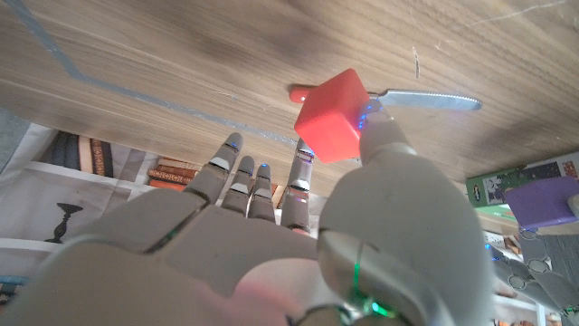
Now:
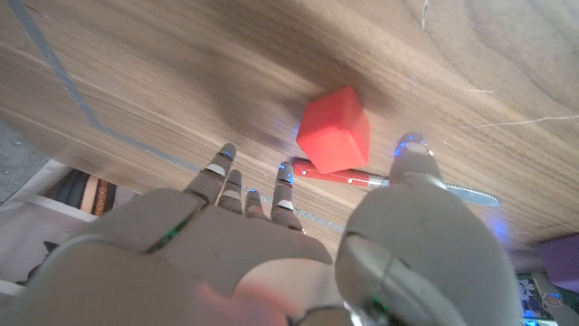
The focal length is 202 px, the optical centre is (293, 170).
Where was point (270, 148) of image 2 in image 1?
[267, 77]
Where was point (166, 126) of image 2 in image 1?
[155, 65]
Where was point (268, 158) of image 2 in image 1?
[265, 89]
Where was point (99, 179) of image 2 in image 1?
[91, 139]
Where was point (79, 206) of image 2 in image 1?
[79, 168]
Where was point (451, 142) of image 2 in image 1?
[443, 46]
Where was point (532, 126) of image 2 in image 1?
[519, 18]
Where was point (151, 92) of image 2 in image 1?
[132, 25]
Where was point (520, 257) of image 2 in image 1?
[493, 157]
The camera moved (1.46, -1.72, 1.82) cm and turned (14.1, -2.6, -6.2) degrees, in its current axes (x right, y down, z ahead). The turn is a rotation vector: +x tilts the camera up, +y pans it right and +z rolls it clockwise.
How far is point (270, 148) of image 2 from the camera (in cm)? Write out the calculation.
In image 1: (267, 77)
Lens distortion: small, but non-square pixels can throw off triangulation
Estimated depth ≈ 22.9 cm
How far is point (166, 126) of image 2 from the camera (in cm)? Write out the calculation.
In image 1: (155, 65)
Lens distortion: small, but non-square pixels can throw off triangulation
Estimated depth ≈ 24.9 cm
